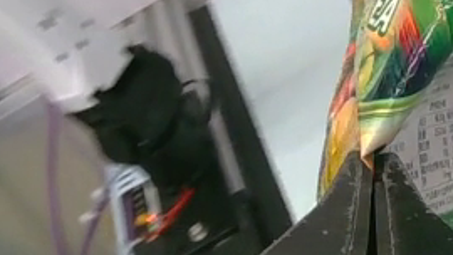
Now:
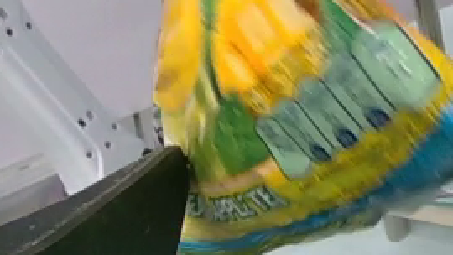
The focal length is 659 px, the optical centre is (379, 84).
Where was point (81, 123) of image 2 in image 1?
[43, 24]
